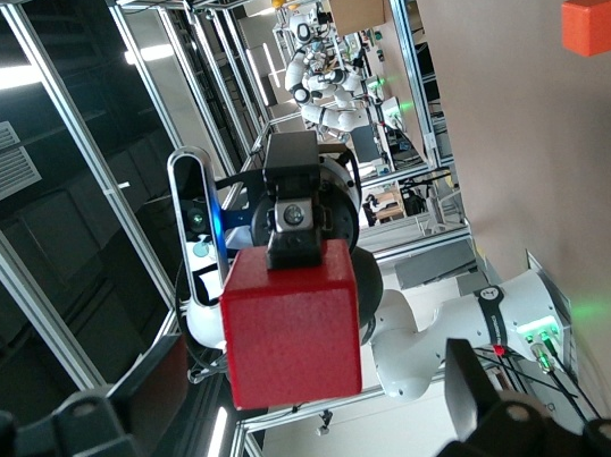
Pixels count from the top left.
### How much more forward travel do the fingers need to be level with the orange block near (599,19), in centimeters?
28.9 cm.

### How much more forward travel do the fingers need to be level with the red block near (291,320), in centimeters?
2.0 cm.

### how far left or right do the fingers have to go to be in line with the orange block near (599,19)
In centimeters, please.
Right by 26.2 cm.

### Is the red block near (291,320) on the gripper's right or left side?
Left.

